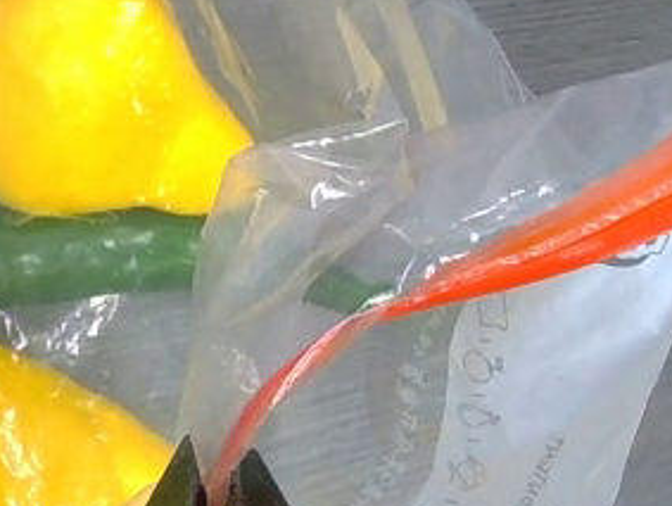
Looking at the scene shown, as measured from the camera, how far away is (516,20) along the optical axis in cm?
35.8

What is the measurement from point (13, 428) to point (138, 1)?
0.380ft

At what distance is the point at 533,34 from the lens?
36.0 cm

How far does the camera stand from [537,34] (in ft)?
1.18

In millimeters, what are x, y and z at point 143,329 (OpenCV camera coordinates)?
(-58, 23, 274)

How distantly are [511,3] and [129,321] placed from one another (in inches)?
7.33

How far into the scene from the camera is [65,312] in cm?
26.6

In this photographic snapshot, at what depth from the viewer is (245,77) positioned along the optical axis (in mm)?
297

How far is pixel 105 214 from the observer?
0.27 meters

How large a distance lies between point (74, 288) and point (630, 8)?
9.51 inches

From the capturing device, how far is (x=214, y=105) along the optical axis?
265 mm

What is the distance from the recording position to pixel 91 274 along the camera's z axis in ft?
0.87

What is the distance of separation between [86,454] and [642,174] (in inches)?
6.49

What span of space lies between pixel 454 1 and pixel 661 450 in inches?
7.31

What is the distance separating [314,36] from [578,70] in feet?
0.37

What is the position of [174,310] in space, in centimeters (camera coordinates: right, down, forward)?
(-4.9, 1.7, 27.7)

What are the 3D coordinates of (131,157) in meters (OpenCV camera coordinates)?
(-0.055, -0.025, 0.251)

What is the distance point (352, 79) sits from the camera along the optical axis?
12.22 inches
